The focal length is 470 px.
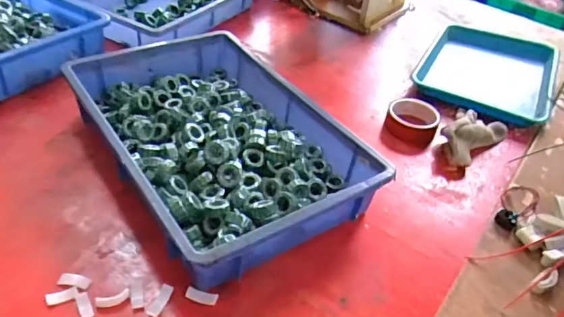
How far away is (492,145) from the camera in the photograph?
0.776 meters

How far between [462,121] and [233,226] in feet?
1.398

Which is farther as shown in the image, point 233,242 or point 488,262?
point 488,262

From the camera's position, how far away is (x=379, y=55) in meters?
1.005

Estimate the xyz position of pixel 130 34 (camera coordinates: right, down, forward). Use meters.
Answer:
(-0.279, -0.230, 0.864)

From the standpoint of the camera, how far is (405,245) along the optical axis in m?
0.600

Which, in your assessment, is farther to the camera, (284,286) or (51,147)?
(51,147)

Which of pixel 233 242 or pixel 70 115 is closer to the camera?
pixel 233 242

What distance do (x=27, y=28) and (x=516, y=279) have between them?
88.2 centimetres

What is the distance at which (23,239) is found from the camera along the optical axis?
55.7 centimetres

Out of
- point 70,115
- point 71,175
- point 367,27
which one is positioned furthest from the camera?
point 367,27

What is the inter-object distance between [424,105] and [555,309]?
38.9 cm

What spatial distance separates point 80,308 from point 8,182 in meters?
0.263

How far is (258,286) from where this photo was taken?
0.532 m

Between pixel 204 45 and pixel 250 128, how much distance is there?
9.56 inches

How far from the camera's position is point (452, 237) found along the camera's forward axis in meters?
0.614

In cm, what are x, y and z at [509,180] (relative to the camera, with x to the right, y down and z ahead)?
(34.4, 3.3, 71.0)

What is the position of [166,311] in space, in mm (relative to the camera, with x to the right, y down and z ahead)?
(-121, 161, 493)

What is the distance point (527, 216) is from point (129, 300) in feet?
1.660

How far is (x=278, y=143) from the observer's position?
64.4 centimetres

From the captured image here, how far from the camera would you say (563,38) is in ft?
3.805

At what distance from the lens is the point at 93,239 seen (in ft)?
1.831

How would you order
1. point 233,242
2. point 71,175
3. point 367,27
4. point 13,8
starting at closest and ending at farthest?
point 233,242, point 71,175, point 13,8, point 367,27
